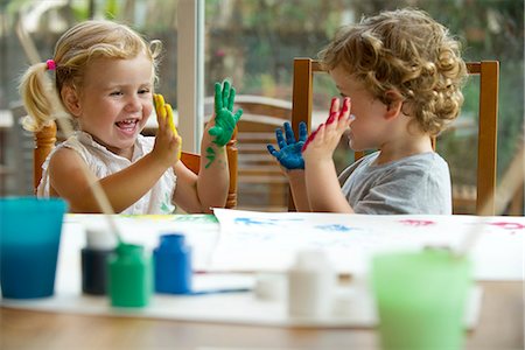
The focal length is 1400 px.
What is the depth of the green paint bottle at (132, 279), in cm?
128.8
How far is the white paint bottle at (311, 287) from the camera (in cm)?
126.2
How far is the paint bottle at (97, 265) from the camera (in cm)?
133.9
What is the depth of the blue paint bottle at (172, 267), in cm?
134.7
